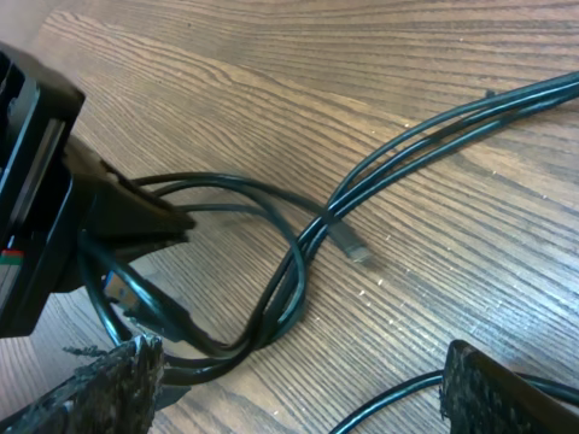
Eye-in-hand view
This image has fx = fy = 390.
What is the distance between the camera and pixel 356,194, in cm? 21.4 centimetres.
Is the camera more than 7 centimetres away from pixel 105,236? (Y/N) Y.
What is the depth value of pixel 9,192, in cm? The depth is 12.9 centimetres.
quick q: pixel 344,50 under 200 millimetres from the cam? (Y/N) N.
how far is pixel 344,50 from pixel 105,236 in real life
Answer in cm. Best guess: 19.1 centimetres.
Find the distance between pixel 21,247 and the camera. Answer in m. About 0.138 metres.
